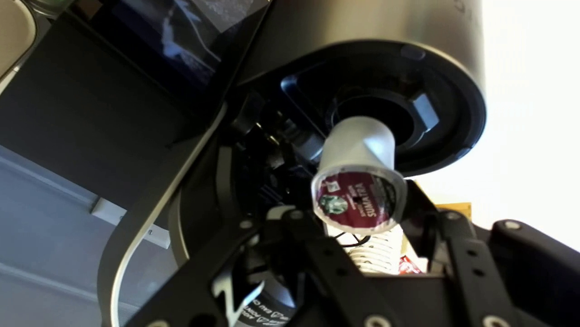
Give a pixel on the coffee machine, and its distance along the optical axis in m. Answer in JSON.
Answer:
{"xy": [376, 20], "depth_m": 0.155}

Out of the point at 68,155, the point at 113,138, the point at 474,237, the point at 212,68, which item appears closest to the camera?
the point at 474,237

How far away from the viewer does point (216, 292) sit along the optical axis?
0.090 metres

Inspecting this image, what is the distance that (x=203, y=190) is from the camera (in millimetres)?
173

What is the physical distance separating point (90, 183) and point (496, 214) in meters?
0.829

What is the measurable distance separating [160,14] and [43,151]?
0.188m

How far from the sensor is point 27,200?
15.88 inches

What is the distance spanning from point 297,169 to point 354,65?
0.079 meters

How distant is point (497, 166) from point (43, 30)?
725 mm

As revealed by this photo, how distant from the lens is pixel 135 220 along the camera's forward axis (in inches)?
6.67

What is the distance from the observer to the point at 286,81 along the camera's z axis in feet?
0.615

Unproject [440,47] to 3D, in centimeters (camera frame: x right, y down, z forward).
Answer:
(6.7, -5.3, 15.0)

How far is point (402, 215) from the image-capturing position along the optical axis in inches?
6.22

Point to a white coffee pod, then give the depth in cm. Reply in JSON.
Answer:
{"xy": [355, 200], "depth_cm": 16.2}

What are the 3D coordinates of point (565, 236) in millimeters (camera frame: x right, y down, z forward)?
(647, 171, 789)

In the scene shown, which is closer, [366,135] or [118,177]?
[366,135]

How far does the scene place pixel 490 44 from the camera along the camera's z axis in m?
0.447

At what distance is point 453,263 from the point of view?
0.299 ft
